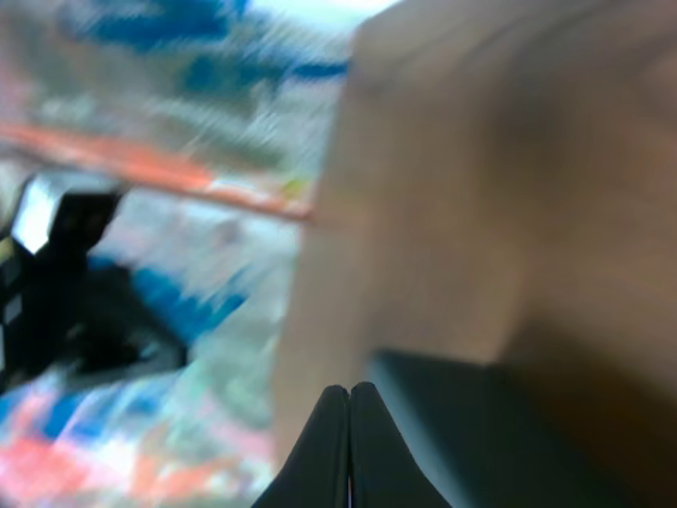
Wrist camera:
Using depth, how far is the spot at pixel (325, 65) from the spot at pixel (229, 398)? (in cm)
Around 79.5 centimeters.

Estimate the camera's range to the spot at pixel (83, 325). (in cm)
Around 25.7 centimeters.

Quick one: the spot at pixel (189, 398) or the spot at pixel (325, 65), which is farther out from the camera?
The spot at pixel (189, 398).

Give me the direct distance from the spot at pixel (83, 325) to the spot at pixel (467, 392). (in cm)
Around 21.4 centimeters.

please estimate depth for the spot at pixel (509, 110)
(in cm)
Around 31.3 centimeters.

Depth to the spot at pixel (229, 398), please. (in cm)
Around 112.2 centimeters.

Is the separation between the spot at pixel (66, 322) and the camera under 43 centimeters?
Yes.

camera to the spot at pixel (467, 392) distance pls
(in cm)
Around 23.9 centimeters.

